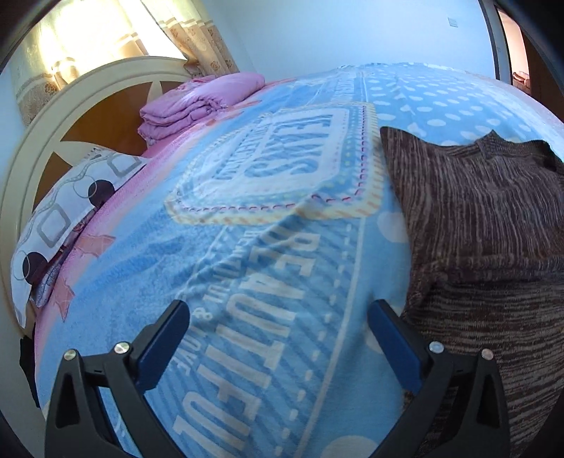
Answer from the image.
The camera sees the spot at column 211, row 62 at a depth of 40 inches.
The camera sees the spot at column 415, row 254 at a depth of 4 inches.
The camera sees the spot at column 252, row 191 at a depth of 9 inches.
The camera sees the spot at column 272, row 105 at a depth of 18 inches.
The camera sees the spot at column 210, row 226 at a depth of 8 inches.
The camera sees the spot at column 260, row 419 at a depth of 3 inches.
